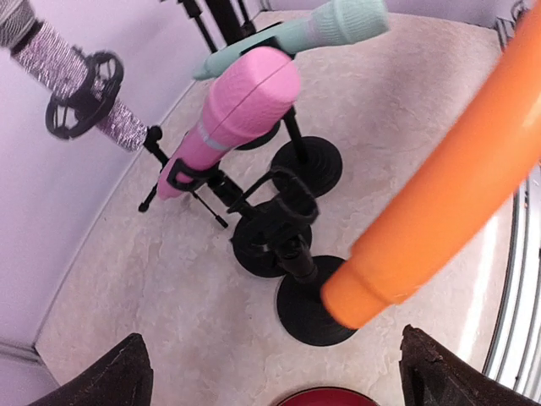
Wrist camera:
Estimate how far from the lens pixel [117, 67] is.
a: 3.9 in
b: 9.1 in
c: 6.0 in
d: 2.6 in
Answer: b
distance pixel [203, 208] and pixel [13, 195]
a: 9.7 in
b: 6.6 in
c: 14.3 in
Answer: c
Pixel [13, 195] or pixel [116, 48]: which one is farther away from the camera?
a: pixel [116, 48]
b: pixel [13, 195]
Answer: a
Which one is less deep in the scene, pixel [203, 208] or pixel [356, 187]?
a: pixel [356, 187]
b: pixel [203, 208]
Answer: a
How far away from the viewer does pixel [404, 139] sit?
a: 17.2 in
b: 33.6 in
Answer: a
